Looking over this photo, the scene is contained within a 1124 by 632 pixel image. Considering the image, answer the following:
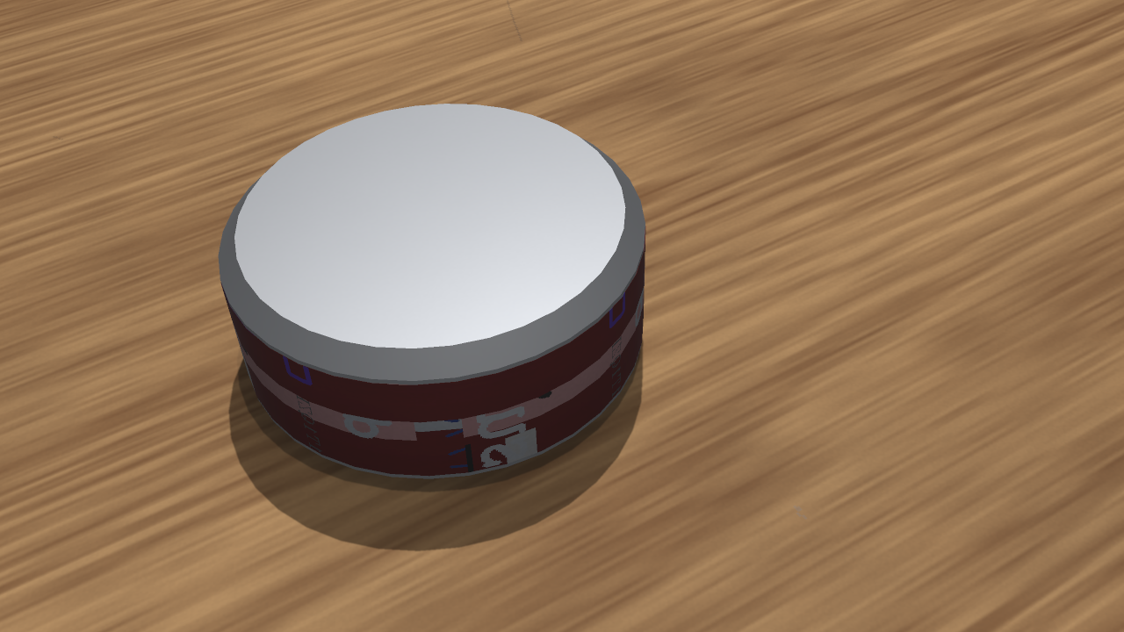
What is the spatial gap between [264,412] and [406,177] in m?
0.056

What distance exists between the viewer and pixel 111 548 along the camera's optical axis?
221 millimetres

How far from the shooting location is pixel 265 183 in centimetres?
24.4

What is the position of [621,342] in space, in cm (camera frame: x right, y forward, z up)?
(1.2, 23.1, -0.5)

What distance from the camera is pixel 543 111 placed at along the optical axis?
12.70 inches

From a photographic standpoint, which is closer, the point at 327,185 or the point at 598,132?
the point at 327,185

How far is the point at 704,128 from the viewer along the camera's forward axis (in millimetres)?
315

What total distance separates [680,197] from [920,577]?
0.117 m

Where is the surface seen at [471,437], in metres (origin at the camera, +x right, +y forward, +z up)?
(-0.017, 0.219, -0.022)

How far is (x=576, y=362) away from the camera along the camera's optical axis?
22.0 cm

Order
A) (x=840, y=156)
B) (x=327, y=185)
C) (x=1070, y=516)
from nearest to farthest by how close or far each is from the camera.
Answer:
(x=1070, y=516) < (x=327, y=185) < (x=840, y=156)

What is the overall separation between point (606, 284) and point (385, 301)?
0.041 m

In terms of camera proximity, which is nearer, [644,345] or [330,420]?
[330,420]

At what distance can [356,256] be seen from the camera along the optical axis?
0.226 meters

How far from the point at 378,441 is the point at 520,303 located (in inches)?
1.45

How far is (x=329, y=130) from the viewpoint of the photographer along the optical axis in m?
0.257

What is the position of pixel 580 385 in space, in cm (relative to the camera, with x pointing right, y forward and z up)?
(0.4, 22.5, -1.3)

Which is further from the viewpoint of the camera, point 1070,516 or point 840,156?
point 840,156

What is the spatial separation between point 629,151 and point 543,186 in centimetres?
7.3

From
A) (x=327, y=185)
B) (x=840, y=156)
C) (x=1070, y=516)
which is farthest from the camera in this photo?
(x=840, y=156)

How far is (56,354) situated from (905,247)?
193 millimetres

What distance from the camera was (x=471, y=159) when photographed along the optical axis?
0.248 m

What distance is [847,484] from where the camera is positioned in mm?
227
